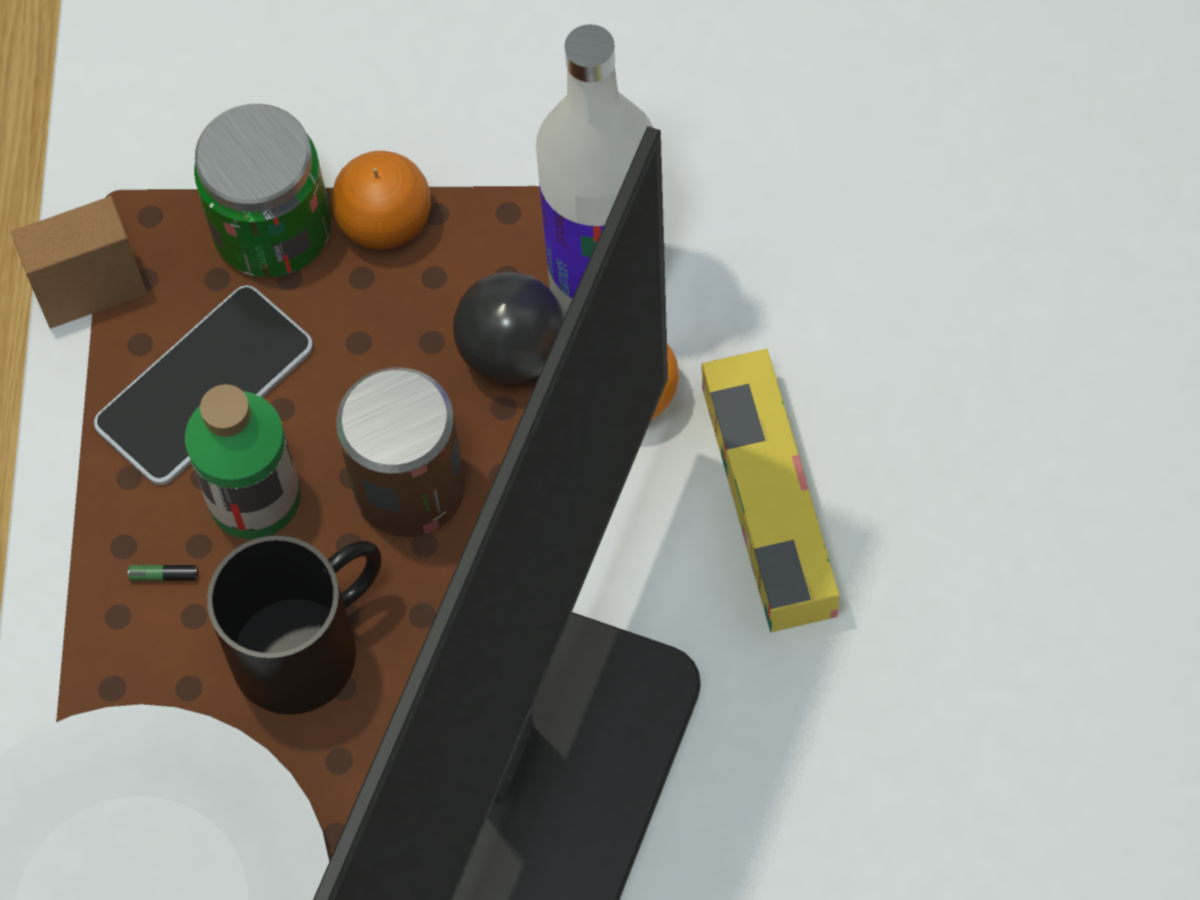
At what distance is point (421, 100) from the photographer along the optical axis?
7.041 feet

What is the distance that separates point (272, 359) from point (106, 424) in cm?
11.9

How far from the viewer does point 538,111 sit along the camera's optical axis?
2.139 m

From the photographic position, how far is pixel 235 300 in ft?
6.804

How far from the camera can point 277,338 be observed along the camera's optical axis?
6.760 feet

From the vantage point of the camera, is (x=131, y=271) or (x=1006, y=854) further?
(x=131, y=271)

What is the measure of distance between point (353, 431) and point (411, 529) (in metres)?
0.101

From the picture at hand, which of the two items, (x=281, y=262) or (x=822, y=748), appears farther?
(x=281, y=262)

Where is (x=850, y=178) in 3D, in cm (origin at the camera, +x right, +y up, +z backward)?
(17.3, 18.8, -210.8)

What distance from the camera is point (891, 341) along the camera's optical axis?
2054 mm

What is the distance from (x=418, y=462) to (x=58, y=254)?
298 millimetres

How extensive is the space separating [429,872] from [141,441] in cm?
45.7

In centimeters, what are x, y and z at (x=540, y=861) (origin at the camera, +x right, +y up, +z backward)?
(-3.7, -25.6, -189.8)

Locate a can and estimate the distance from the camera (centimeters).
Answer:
(401,451), 190.9 centimeters

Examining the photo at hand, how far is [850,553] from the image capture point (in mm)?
1990

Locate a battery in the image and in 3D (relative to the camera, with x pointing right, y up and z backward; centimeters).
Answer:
(163, 573), at (-28.5, -8.1, -198.9)

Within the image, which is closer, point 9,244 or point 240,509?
point 240,509

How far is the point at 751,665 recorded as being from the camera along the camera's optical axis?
195.9cm

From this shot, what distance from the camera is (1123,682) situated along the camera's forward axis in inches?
76.62
